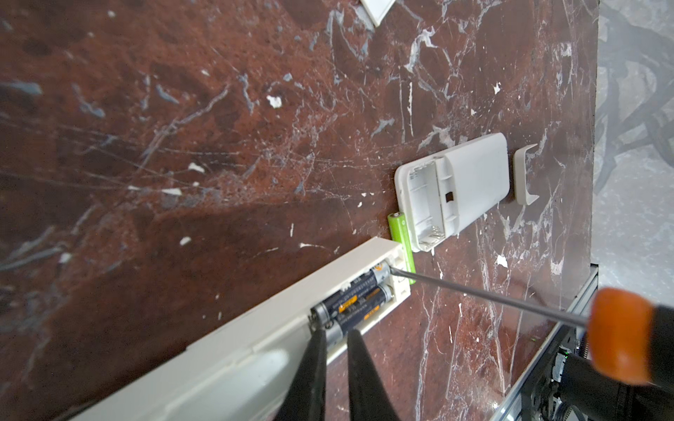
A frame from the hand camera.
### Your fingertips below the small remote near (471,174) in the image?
yes

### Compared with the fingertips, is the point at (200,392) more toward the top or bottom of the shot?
bottom

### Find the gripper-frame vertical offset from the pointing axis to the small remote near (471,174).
up: 34 millimeters

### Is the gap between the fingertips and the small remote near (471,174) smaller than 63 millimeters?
no

